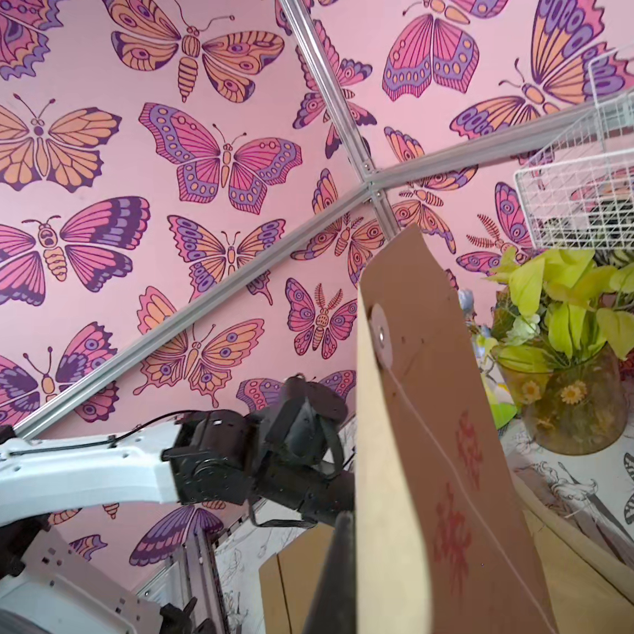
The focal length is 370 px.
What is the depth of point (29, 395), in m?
0.64
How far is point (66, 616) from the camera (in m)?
0.40
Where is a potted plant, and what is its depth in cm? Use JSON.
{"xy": [577, 301], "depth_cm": 40.8}
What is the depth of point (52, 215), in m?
0.62
